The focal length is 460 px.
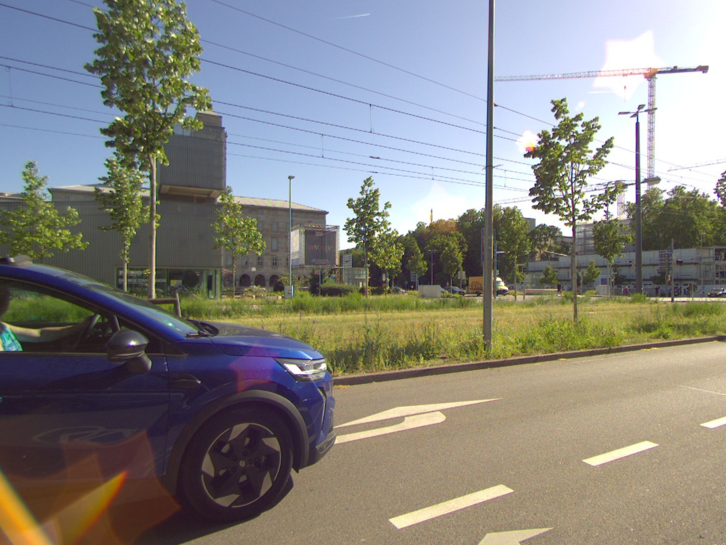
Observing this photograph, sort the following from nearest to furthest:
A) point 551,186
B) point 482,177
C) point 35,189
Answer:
point 482,177 → point 551,186 → point 35,189

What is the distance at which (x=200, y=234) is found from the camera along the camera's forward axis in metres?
35.7

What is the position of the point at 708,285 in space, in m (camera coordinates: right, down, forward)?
(60.13, 2.12, 78.52)

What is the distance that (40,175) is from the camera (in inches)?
1065

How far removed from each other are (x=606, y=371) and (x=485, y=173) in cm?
396

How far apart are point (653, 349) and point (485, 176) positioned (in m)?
4.95

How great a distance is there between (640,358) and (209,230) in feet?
108

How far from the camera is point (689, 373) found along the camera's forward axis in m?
7.01

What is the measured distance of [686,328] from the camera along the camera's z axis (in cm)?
1184

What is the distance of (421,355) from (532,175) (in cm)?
627

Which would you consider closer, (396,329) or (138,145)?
(138,145)

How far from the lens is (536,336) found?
9.98 m

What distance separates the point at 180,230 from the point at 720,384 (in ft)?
114

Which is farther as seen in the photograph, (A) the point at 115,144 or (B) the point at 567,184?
(B) the point at 567,184

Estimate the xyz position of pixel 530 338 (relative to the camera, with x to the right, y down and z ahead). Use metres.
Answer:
(3.47, 1.31, 9.37)

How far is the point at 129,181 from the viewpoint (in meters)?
16.3

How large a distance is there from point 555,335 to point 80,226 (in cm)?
3318

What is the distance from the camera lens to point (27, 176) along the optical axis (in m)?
26.1

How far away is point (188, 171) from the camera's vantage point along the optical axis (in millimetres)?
35392

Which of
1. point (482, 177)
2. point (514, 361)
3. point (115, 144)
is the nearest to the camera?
point (115, 144)

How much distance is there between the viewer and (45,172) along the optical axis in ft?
90.2

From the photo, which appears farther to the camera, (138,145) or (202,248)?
(202,248)

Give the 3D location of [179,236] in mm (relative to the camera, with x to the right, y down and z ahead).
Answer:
(-13999, -2630, 35092)
